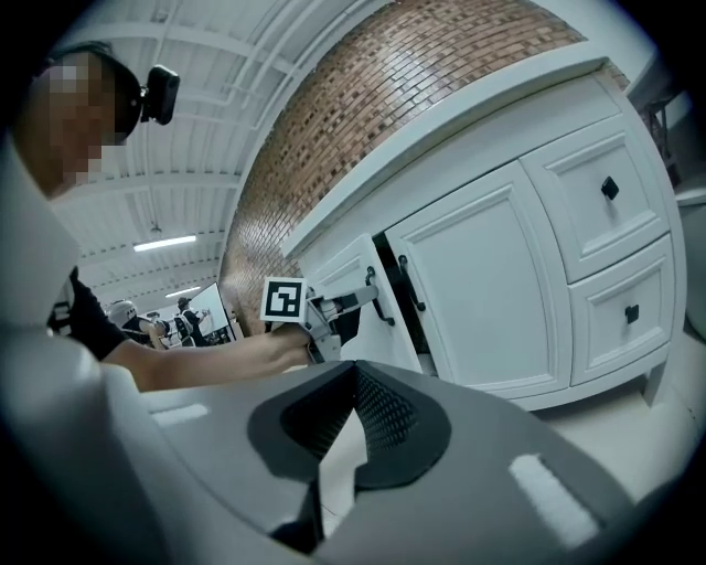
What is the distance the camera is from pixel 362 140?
77.4cm

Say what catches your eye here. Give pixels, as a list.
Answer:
- ajar door (346, 283)

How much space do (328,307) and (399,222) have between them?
222mm

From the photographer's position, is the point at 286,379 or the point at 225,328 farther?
the point at 225,328

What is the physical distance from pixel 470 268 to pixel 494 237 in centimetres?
6.8

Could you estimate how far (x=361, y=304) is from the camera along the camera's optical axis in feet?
0.923

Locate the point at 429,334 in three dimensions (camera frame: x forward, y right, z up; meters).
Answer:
(0.332, 0.163, -0.119)

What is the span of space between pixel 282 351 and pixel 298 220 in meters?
1.234

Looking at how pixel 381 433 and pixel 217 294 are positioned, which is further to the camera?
pixel 217 294

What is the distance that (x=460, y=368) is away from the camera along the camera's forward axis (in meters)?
0.304

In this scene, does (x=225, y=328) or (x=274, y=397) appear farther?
(x=225, y=328)

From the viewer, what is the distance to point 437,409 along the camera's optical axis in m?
0.052

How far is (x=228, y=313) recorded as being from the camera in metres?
3.125

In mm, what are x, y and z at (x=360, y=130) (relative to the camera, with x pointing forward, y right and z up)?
(764, 34, 852)

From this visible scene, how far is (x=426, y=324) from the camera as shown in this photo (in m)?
0.333

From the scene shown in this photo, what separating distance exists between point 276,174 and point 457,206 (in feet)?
5.570

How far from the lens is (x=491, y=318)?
25.2 centimetres

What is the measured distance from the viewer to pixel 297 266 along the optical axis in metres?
1.396
